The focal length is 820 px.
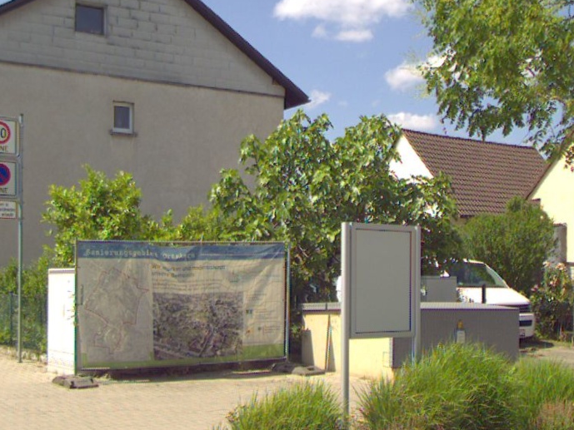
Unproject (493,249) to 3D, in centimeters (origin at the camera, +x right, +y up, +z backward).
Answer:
(490, -81, -2015)

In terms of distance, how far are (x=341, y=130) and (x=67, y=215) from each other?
18.5 feet

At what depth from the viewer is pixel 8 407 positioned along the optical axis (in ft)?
30.5

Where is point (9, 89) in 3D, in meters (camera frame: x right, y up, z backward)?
(-7.33, 3.19, -21.30)

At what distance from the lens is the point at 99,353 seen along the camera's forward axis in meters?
11.3

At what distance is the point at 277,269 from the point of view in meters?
12.9

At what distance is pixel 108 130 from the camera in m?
22.8

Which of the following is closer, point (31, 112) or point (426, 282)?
point (426, 282)

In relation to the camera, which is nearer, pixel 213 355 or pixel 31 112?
pixel 213 355

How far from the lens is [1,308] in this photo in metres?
17.2

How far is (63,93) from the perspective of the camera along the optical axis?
72.5ft

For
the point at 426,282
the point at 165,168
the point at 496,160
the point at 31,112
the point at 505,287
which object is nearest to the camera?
the point at 426,282

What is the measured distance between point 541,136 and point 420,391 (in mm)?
4037

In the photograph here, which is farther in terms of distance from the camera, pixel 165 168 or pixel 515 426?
pixel 165 168

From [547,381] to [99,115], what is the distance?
1708 cm

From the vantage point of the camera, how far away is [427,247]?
52.3 ft

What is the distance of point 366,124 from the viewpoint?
15223mm

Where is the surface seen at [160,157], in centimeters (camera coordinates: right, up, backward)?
(-370, 158, -2356)

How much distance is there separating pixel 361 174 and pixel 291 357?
3371 mm

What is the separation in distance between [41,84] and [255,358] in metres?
12.2

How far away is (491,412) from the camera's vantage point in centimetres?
765

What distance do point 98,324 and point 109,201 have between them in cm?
250

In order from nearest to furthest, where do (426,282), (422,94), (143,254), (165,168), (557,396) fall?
1. (557,396)
2. (422,94)
3. (143,254)
4. (426,282)
5. (165,168)
